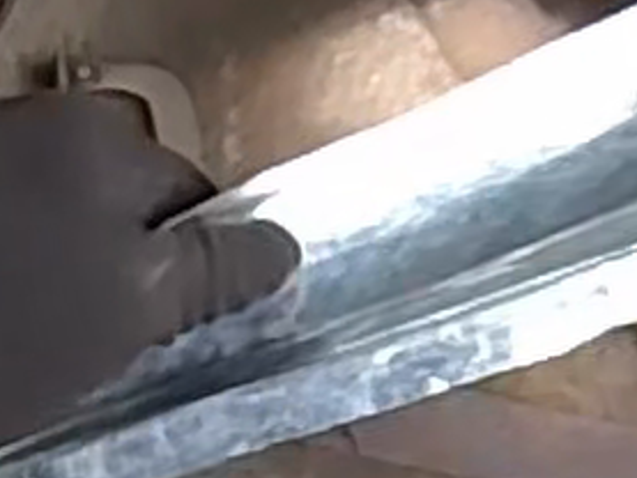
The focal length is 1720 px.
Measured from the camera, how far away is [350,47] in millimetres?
773

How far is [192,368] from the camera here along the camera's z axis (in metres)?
0.488

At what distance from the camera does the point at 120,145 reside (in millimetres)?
446

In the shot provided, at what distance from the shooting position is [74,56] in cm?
76.3

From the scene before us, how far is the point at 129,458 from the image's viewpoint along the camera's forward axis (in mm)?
458

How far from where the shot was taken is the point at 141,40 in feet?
2.552

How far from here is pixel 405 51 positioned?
76.9 centimetres

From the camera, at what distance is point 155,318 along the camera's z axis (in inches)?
16.69
